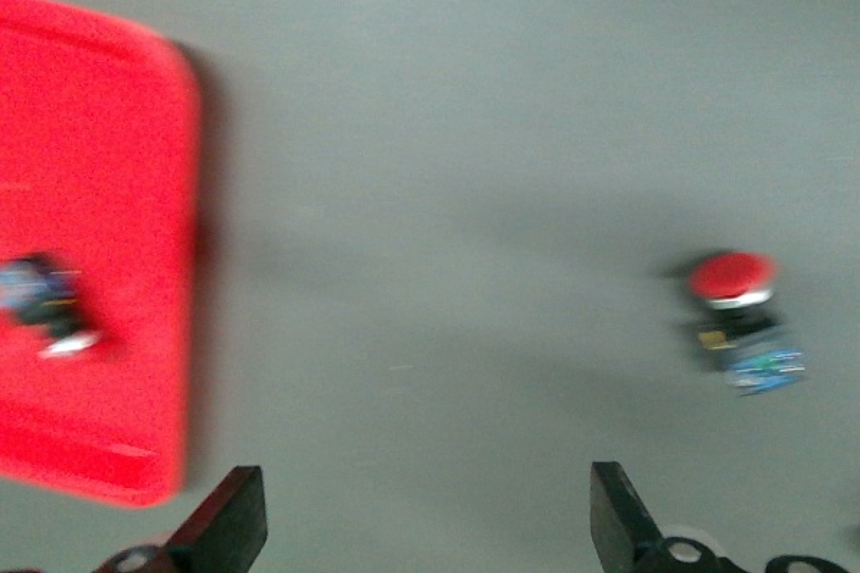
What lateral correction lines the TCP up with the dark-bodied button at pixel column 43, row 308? 25.6 centimeters left.
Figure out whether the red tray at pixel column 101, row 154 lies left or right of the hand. Left.
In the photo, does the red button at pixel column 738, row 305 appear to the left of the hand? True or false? False.
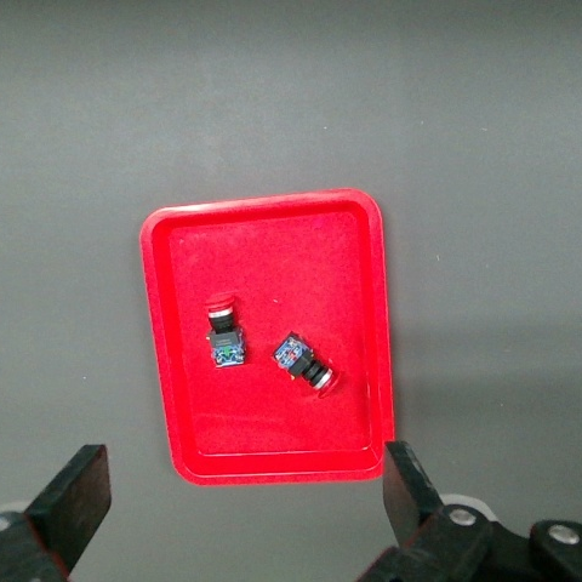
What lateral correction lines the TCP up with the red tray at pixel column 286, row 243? 2.0 centimeters right.
